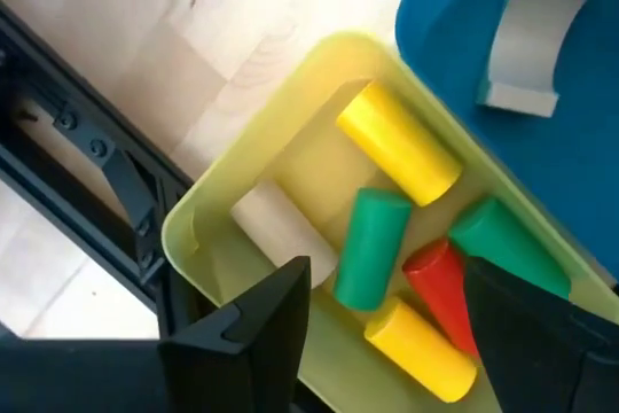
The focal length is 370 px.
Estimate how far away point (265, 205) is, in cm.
19.2
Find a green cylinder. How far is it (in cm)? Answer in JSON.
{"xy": [381, 210], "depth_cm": 18.5}
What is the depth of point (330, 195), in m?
0.21
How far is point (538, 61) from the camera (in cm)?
16.6
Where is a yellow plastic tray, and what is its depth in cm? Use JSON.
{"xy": [291, 148], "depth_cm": 20.9}
